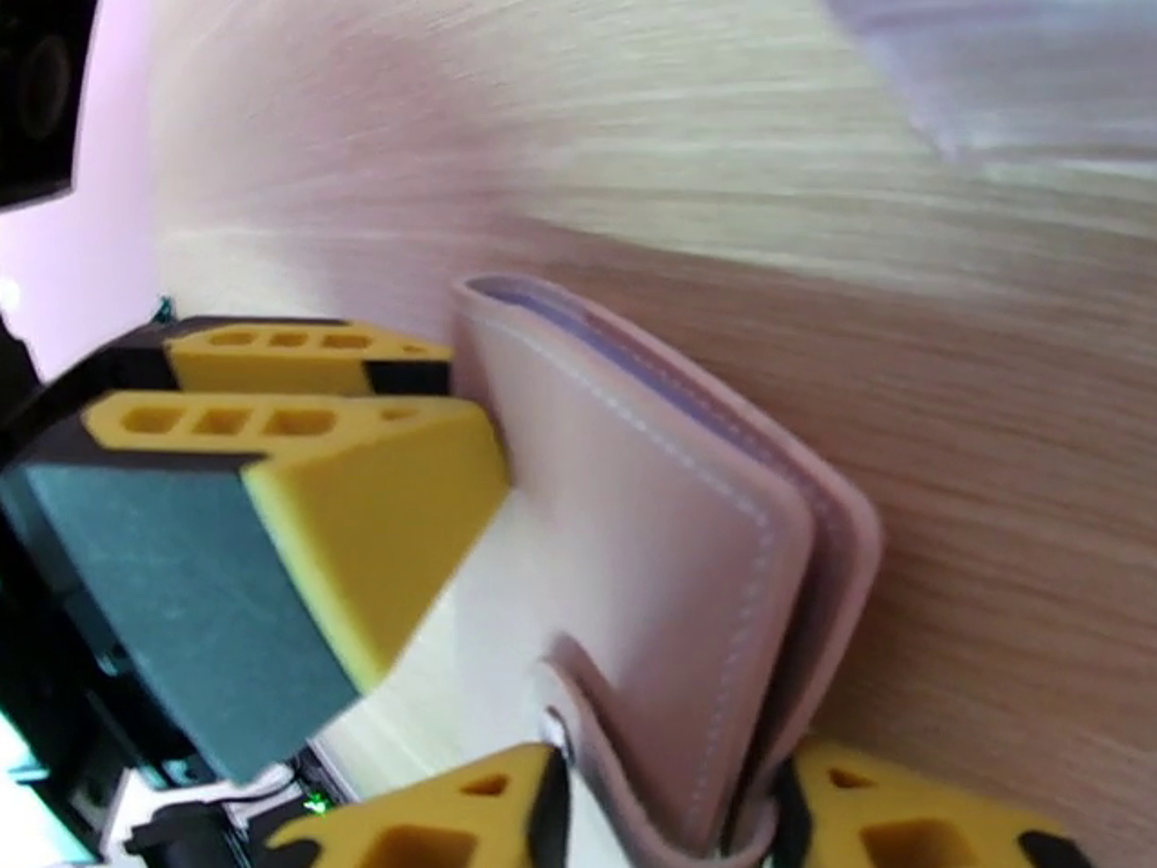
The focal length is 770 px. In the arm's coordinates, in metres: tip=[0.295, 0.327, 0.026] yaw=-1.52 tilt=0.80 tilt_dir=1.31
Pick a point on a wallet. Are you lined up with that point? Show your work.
Wallet: at (662, 591)
Spot straight below the gripper: (674, 771)
Offset right in the image ≈ -0.002 m
Offset up in the image ≈ 0.026 m
Image right, in the arm's axes = (cos(yaw), sin(yaw)) = (cos(-1.52), sin(-1.52)) = (0.051, -0.999)
Image up, in the arm's axes = (-sin(yaw), cos(yaw)) = (0.999, 0.051)
Move = offset right * image right + offset up * image up = -0.002 * (0.051, -0.999) + 0.026 * (0.999, 0.051) = (0.026, 0.003) m
New position = tip + move = (0.295, 0.327) + (0.026, 0.003) = (0.321, 0.330) m
Distance to move = sqrt(0.026^2 + 0.003^2) = 0.026 m
Lined up (within 0.02 m)? 0.026 >= 0.02, so no
